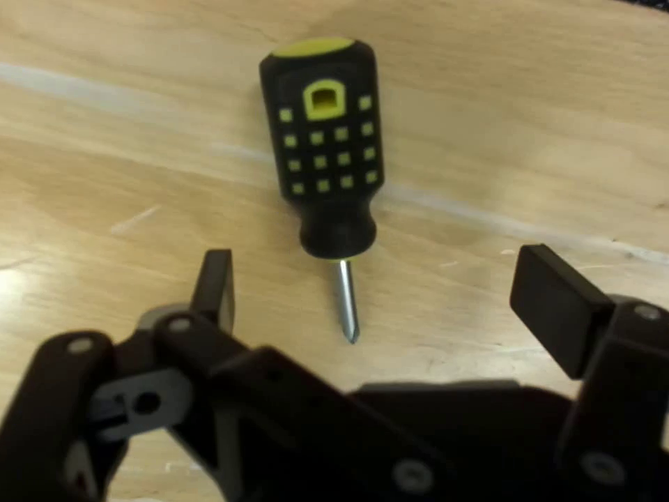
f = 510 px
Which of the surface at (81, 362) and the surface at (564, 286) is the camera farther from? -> the surface at (564, 286)
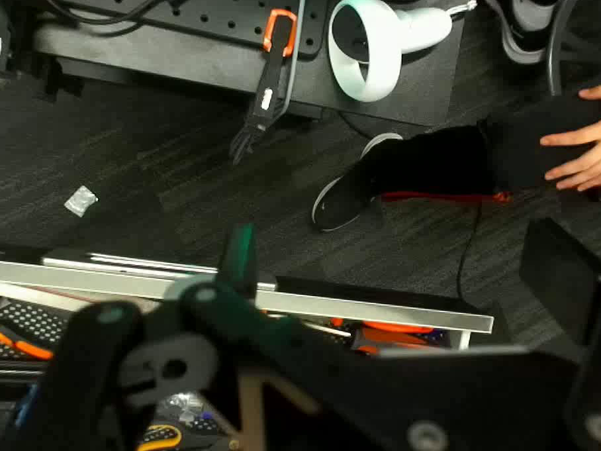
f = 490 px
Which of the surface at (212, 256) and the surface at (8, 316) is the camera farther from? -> the surface at (212, 256)
